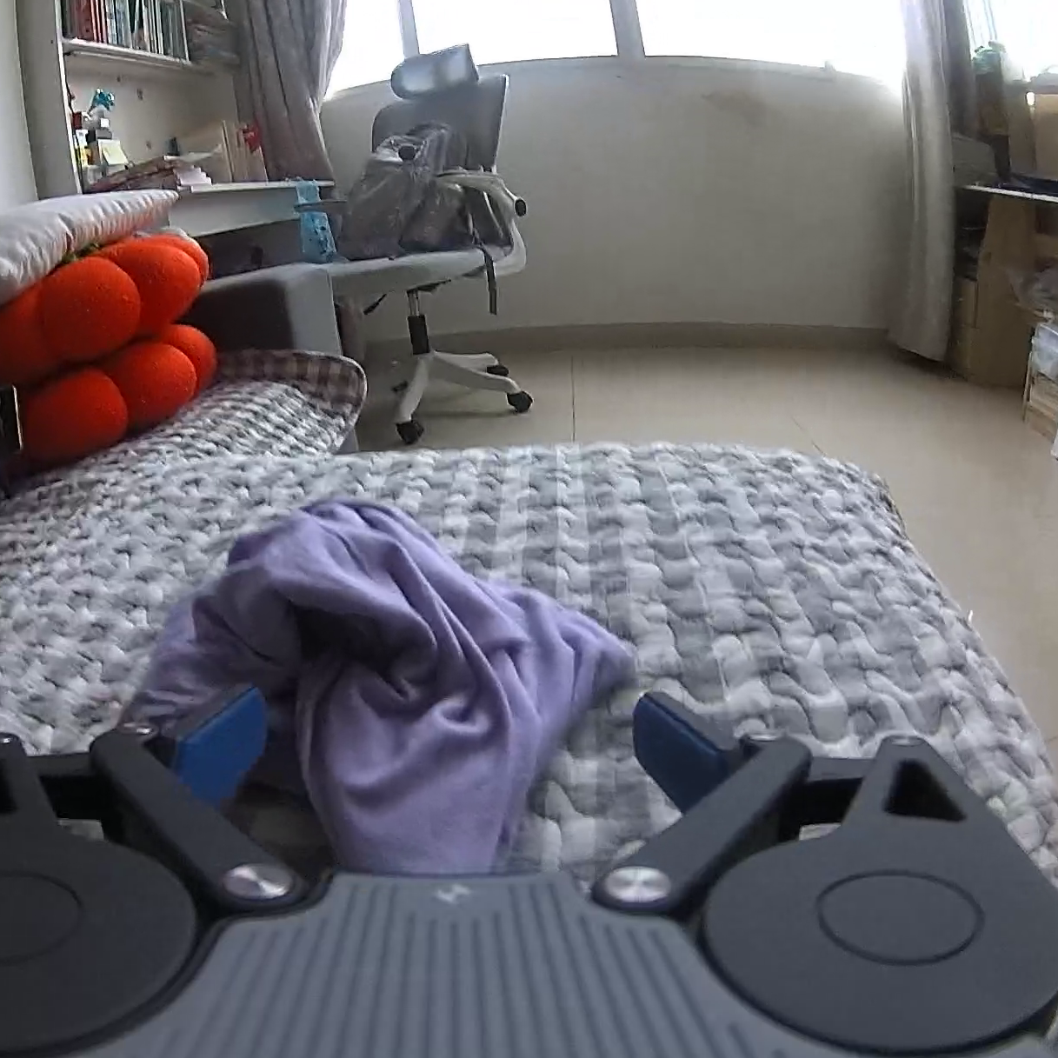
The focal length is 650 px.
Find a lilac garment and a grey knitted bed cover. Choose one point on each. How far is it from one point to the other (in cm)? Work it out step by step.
Lilac garment: at (427, 687), depth ≈ 22.2 cm
Grey knitted bed cover: at (770, 593), depth ≈ 28.1 cm
Difference in the image plane ≈ 16.3 cm
Depth difference = 28.1 - 22.2 = 5.9 cm
Distance = sqrt(difference in the image plane^2 + depth difference^2) = sqrt(16.3^2 + 5.9^2) = 17.3 cm
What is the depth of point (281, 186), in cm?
160.7
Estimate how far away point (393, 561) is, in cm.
23.5
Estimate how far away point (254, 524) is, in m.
0.424
